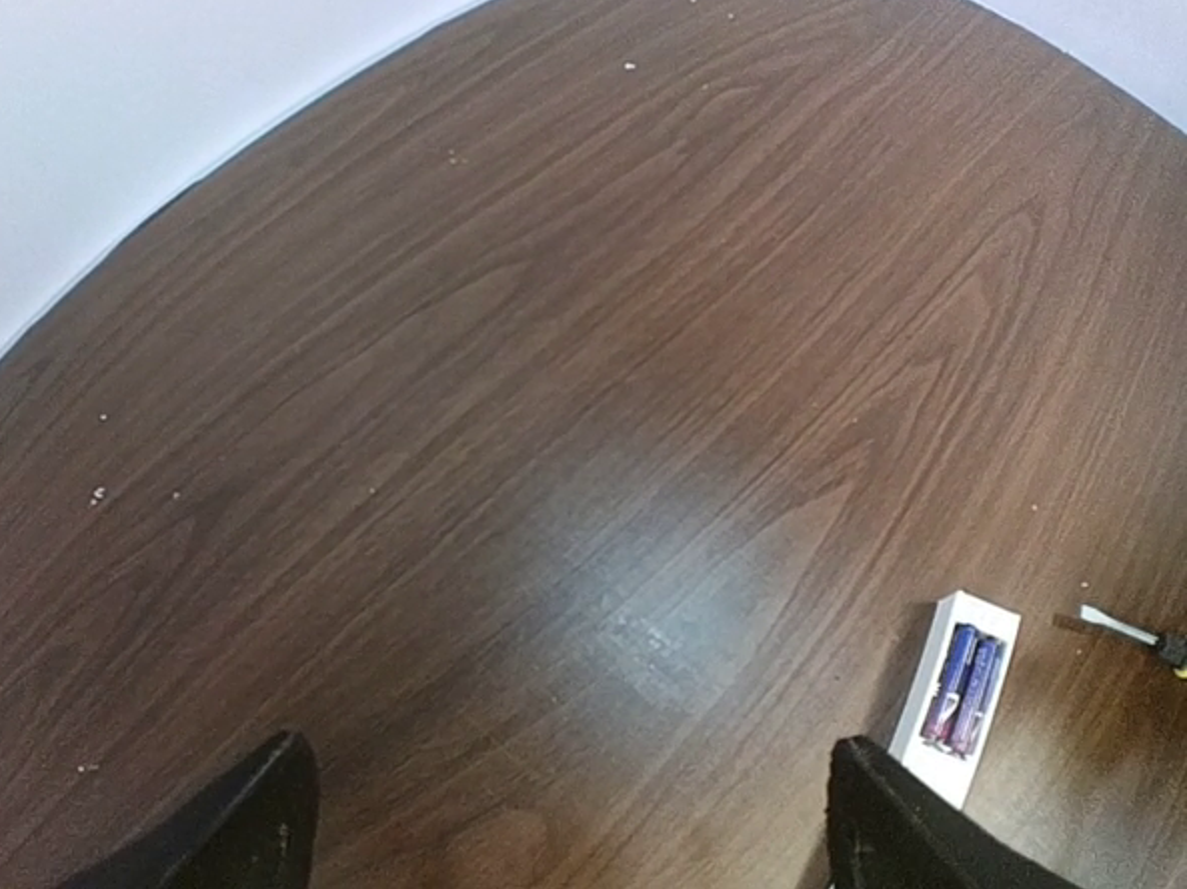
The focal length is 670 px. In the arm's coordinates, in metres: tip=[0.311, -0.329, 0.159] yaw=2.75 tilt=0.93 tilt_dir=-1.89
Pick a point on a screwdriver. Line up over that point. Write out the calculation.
Screwdriver: pixel (1091, 615)
Spot straight below the gripper: (609, 772)
Gap right in the picture ≈ 0.204 m
Gap up in the picture ≈ 0.038 m
Picture right, in the arm's axes = (cos(yaw), sin(yaw)) = (cos(2.75), sin(2.75)) = (-0.924, 0.382)
Picture up, in the arm's axes = (-sin(yaw), cos(yaw)) = (-0.382, -0.924)
Move = gap right × picture right + gap up × picture up = 0.204 × (-0.924, 0.382) + 0.038 × (-0.382, -0.924) = (-0.203, 0.043) m
New position = tip + move = (0.311, -0.329) + (-0.203, 0.043) = (0.108, -0.286) m
Distance to move = √((-0.203)² + 0.043²) = 0.208 m
Lined up before the move (within 0.02 m)? 0.208 ≥ 0.02, so no
